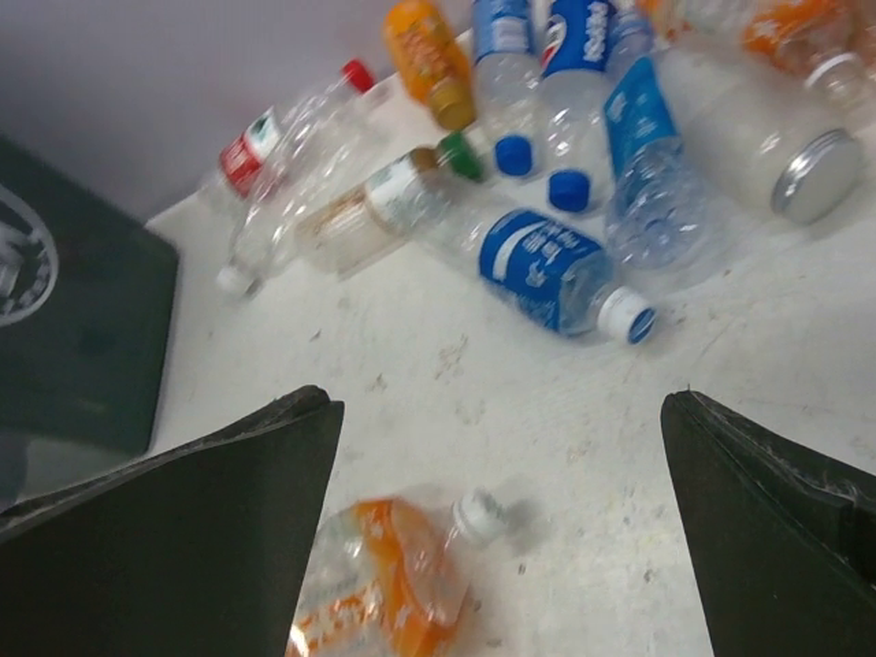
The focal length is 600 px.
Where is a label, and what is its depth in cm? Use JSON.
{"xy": [533, 247], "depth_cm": 36.6}
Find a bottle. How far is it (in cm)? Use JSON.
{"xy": [427, 55], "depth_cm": 50.9}
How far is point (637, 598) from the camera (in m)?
0.319
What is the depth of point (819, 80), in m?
0.330
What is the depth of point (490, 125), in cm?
47.6
